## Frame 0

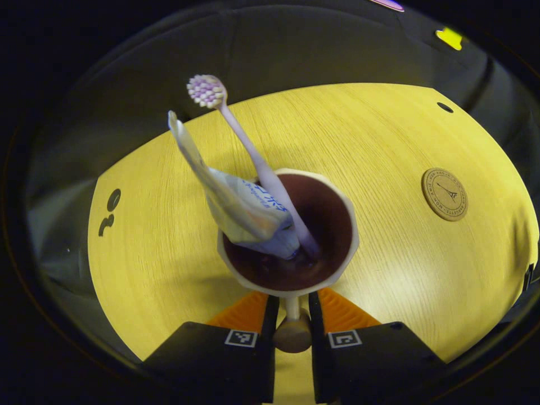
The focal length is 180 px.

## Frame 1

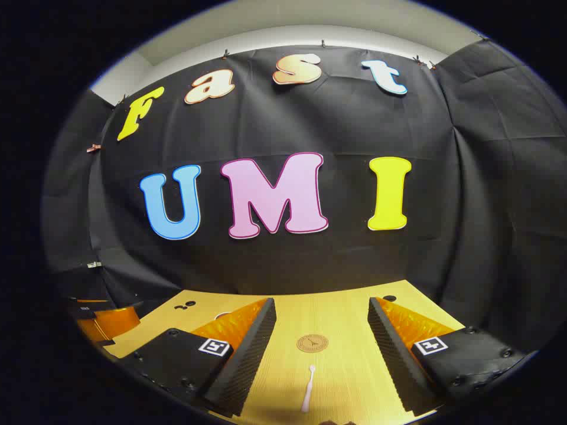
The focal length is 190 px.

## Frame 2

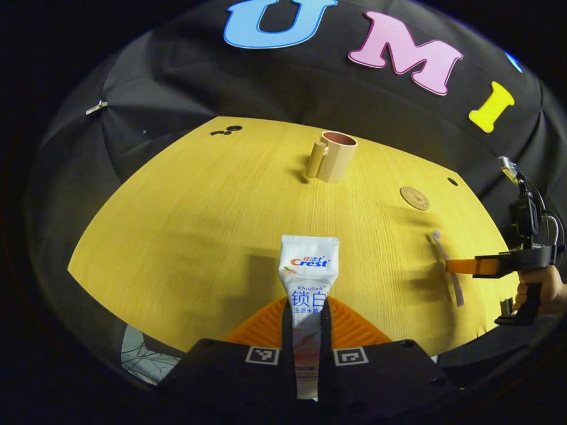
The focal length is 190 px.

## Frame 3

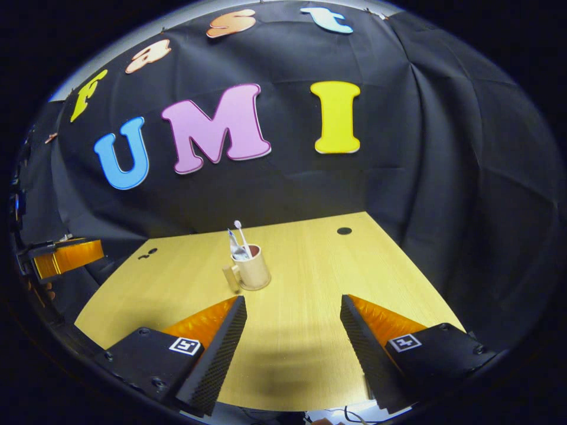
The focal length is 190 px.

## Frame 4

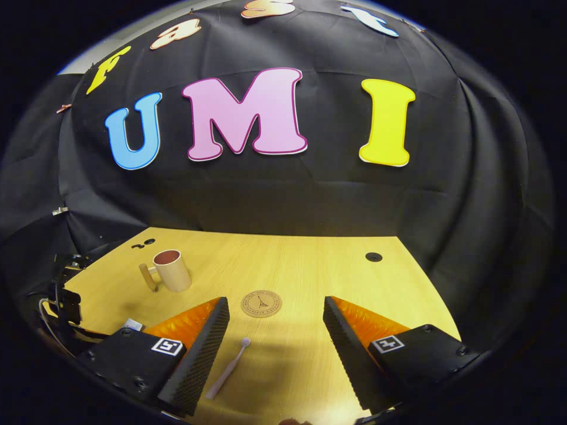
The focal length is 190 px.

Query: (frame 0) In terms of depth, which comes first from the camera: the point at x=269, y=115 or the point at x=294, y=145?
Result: point at x=294, y=145
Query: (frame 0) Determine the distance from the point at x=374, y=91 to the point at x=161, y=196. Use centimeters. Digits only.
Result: 47.0
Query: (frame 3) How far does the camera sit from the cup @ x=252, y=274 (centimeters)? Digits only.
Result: 43.0
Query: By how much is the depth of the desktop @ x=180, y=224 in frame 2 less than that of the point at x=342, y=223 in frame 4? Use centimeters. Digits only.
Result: 34.2
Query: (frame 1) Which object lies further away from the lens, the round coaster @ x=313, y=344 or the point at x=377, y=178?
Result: point at x=377, y=178
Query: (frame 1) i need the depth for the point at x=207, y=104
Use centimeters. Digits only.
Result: 61.3
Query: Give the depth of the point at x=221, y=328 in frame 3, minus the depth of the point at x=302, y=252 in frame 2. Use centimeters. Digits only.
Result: -4.7
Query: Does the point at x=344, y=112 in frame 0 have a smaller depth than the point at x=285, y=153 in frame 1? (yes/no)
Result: yes
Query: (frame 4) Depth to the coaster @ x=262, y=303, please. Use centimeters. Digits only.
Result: 36.7
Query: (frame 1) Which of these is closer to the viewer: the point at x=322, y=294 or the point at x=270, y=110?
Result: point at x=270, y=110
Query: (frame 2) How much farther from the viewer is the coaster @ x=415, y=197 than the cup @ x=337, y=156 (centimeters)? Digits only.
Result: 5.4
